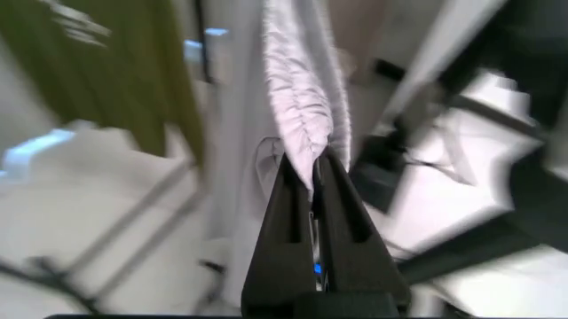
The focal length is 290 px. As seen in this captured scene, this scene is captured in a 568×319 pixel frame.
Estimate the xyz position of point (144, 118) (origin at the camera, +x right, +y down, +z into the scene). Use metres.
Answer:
(-0.335, -0.104, 0.703)

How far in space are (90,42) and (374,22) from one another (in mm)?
1336

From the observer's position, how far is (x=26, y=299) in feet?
3.033

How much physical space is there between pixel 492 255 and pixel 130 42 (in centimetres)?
65.3

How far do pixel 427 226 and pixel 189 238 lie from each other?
0.814m

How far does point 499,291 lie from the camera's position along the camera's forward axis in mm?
768

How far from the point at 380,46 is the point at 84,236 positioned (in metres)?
1.752

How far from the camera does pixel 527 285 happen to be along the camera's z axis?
0.794 meters

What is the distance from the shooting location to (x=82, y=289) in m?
0.957

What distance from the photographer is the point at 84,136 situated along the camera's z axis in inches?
51.75

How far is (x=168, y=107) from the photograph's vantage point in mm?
663

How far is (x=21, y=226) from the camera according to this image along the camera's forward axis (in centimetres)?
105.4

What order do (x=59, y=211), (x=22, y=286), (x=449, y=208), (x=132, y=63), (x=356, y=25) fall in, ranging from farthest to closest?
(x=356, y=25)
(x=59, y=211)
(x=22, y=286)
(x=449, y=208)
(x=132, y=63)

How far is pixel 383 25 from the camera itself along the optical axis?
1466 millimetres

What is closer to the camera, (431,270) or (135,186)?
(431,270)

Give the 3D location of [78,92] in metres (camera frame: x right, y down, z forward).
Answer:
(-0.470, -0.158, 0.663)

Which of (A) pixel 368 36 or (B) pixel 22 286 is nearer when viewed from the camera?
(B) pixel 22 286

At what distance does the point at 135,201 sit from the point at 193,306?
0.478 metres

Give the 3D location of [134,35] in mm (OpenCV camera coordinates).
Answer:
(-273, -232, 532)

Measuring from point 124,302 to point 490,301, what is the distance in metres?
1.094

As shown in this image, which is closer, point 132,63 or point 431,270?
point 431,270

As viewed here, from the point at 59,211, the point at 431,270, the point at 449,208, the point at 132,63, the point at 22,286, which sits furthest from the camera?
the point at 59,211

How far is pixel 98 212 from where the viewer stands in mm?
1117
